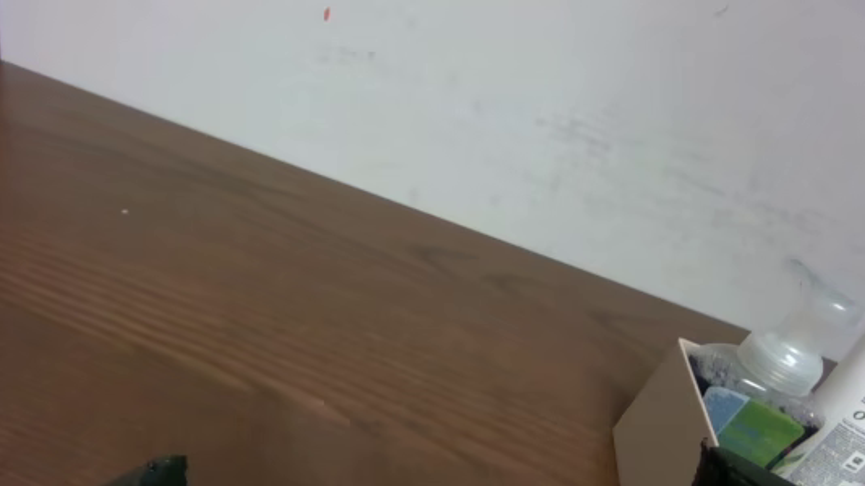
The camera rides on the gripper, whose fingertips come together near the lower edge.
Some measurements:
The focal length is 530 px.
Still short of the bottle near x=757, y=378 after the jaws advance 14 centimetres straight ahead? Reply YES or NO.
YES

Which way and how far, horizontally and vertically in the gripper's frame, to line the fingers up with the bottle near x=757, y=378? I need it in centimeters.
right 18.6 and down 10.3

